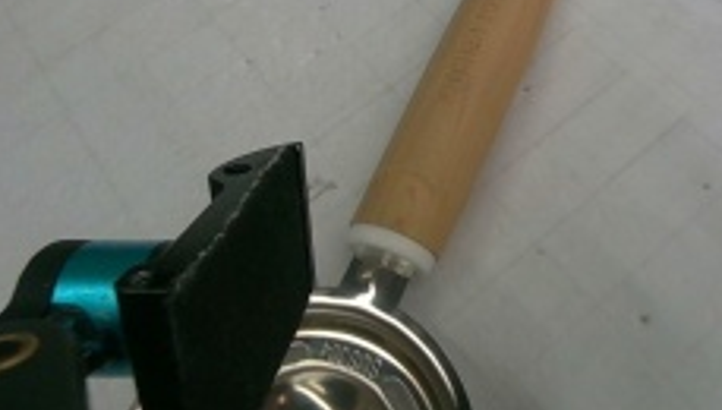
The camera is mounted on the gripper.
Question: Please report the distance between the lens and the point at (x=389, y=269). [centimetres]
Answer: About 14.6 centimetres.

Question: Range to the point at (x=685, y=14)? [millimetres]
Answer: The camera is 167 millimetres from the point at (x=685, y=14).

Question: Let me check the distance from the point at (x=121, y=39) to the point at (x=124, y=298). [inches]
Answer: Somewhere around 6.4 inches.

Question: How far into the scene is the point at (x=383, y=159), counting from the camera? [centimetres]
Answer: The depth is 15.4 centimetres.

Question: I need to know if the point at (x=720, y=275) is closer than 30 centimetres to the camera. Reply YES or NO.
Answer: YES

